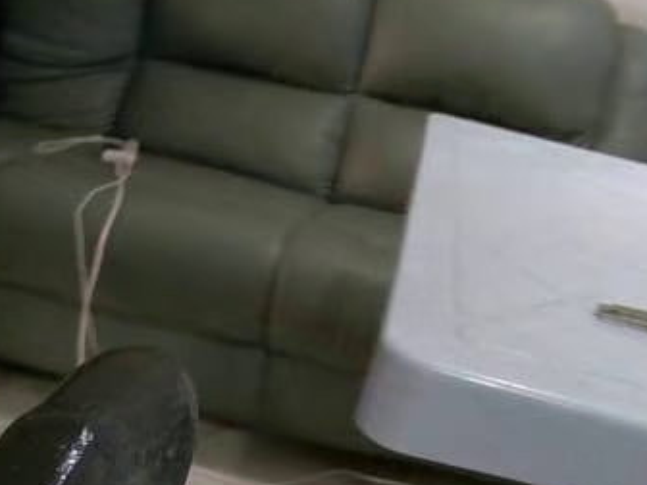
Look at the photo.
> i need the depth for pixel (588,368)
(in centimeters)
35.6cm
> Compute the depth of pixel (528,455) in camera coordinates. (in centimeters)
30.8cm
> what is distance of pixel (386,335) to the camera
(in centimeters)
34.8cm
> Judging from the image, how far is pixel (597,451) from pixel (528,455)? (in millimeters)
29mm
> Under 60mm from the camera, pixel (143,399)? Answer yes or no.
no
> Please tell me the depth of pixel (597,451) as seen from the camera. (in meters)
0.305m
